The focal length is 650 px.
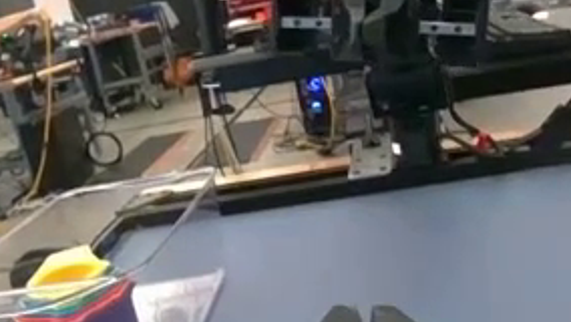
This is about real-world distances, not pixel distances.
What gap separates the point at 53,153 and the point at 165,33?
57.19 inches

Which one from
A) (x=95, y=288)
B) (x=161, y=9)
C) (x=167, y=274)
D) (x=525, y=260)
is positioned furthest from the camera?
(x=161, y=9)

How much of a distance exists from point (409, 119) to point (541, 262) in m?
0.273

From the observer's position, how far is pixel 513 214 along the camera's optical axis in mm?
614

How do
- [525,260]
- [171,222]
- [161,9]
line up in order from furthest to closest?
[161,9]
[171,222]
[525,260]

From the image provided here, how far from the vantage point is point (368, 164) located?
0.786 meters

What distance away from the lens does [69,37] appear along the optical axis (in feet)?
17.406

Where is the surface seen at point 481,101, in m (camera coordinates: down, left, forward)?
(-0.099, -0.334, 1.113)

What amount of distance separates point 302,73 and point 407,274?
2.240 ft

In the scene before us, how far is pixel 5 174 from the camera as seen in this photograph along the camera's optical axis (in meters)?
4.967

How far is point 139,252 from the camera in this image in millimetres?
718

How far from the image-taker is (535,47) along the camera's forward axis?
1073 mm

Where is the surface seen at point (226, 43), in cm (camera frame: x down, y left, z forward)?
(-22.0, 11.1, 126.5)

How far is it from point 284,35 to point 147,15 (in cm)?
516.1

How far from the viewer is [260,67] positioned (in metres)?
1.175

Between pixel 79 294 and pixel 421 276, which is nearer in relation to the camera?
pixel 79 294

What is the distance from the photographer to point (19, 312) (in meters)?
0.392

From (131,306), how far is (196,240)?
0.587ft

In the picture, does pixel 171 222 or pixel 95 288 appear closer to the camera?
pixel 95 288

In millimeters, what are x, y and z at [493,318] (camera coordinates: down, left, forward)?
(109, -143, 437)

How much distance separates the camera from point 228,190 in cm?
84.3

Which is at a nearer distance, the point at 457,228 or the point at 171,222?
the point at 457,228

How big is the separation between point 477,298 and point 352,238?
0.605 ft
